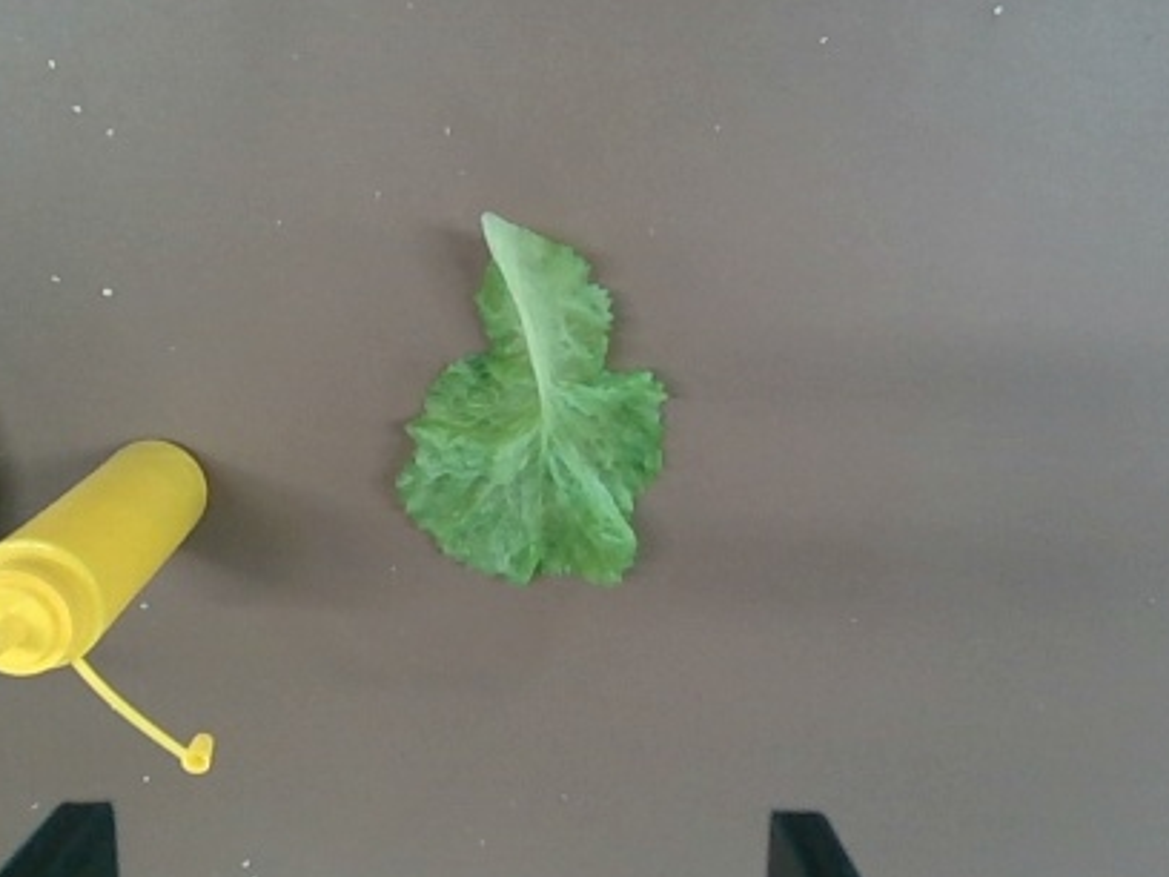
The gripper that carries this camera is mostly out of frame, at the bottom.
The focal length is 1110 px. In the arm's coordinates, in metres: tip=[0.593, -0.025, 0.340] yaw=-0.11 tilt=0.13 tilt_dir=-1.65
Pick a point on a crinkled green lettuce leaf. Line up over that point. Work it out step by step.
Crinkled green lettuce leaf: pixel (537, 428)
Spot straight below the gripper: (489, 386)
Gap right in the image ≈ 0.020 m
Gap up in the image ≈ -0.017 m
Image right, in the arm's axes = (cos(yaw), sin(yaw)) = (cos(-0.11), sin(-0.11)) = (0.994, -0.110)
Image up, in the arm's axes = (-sin(yaw), cos(yaw)) = (0.110, 0.994)
Move = gap right × image right + gap up × image up = 0.020 × (0.994, -0.110) + (-0.017) × (0.110, 0.994) = (0.018, -0.019) m
Target = tip + move = (0.593, -0.025) + (0.018, -0.019) = (0.611, -0.044) m
Length of the move = √(0.018² + (-0.019)²) = 0.026 m
Already lined up (within 0.02 m)? 0.026 ≥ 0.02, so no
